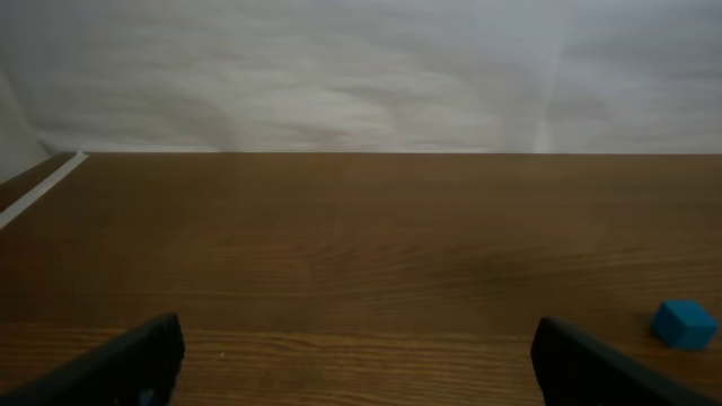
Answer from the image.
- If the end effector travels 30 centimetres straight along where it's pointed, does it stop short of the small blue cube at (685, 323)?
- no
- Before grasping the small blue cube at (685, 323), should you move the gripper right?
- yes
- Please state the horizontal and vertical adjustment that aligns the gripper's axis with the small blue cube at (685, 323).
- 24.6 centimetres to the right, 13.2 centimetres down
